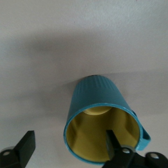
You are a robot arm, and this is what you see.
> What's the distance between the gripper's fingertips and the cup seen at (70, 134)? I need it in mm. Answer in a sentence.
The cup seen at (70, 134) sits 5 millimeters from the gripper's fingertips.
